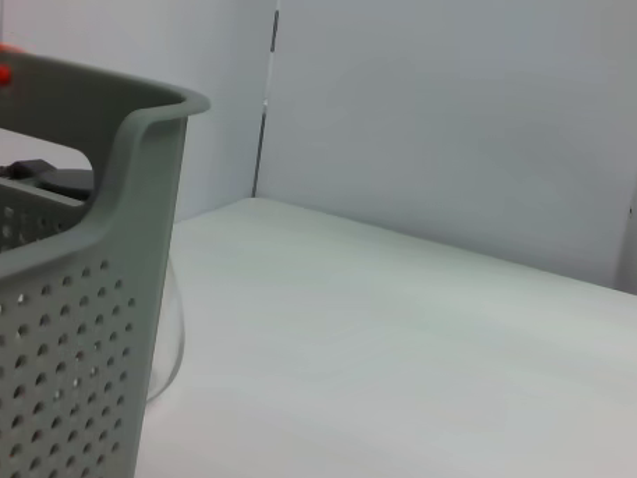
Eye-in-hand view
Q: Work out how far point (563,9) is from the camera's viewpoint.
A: 806 millimeters.
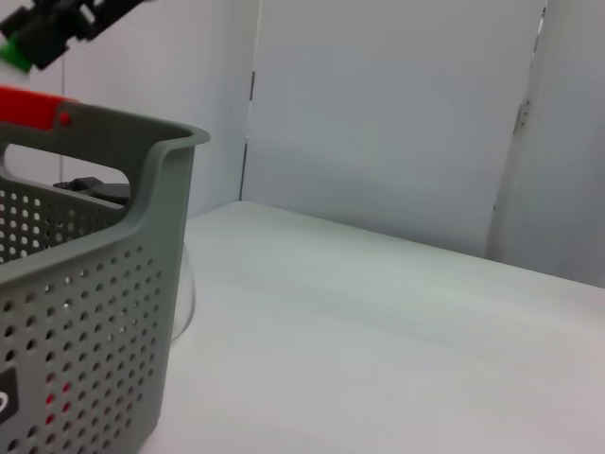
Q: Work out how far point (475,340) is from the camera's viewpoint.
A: 559 millimeters.
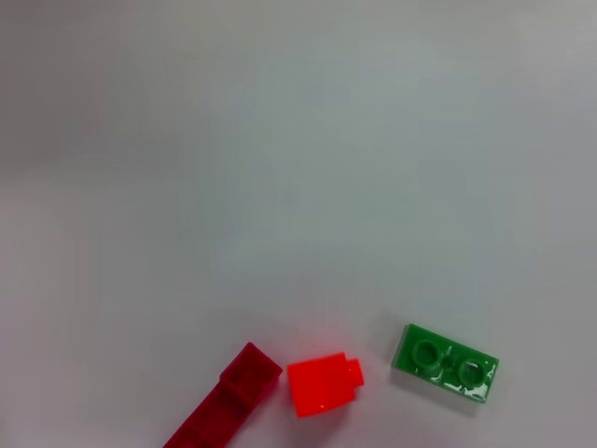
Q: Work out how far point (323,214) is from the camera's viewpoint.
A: 212 millimeters.
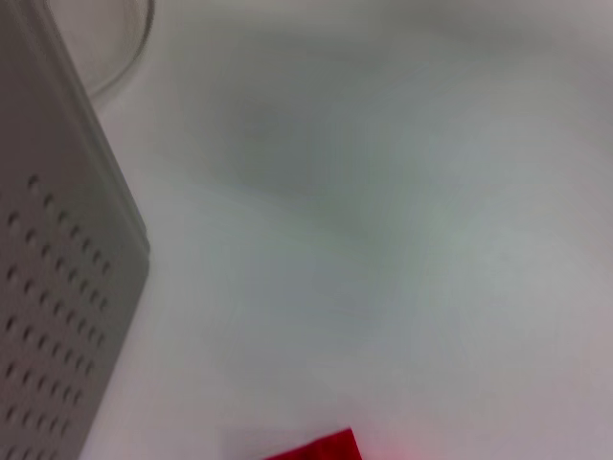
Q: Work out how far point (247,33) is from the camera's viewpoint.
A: 308 millimeters.
